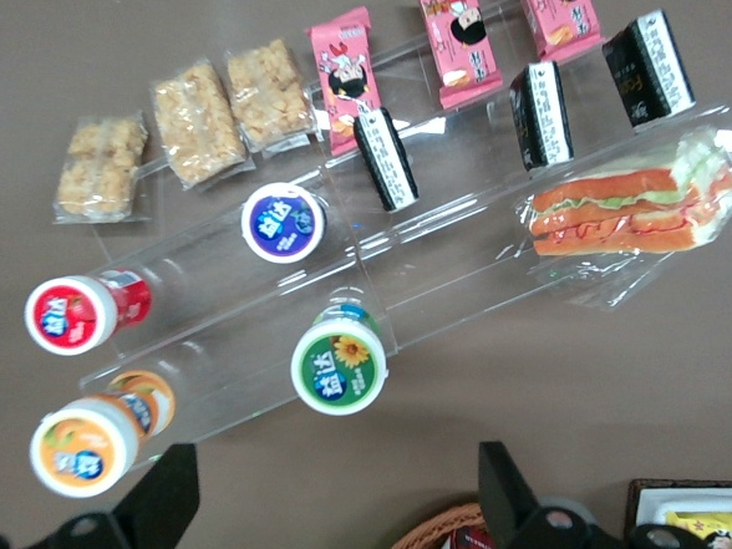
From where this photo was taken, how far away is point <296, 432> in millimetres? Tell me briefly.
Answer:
Maybe 519 mm.
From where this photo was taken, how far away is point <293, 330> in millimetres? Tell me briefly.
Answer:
Maybe 506 mm.
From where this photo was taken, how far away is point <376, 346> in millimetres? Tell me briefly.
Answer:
Maybe 273 mm.
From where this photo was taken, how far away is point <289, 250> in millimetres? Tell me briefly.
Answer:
Maybe 330 mm.
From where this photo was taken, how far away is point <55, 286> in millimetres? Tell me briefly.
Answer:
Maybe 331 mm.
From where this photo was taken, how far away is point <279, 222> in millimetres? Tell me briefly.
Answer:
Maybe 328 mm.
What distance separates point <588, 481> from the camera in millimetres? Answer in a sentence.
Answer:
That's 522 mm.
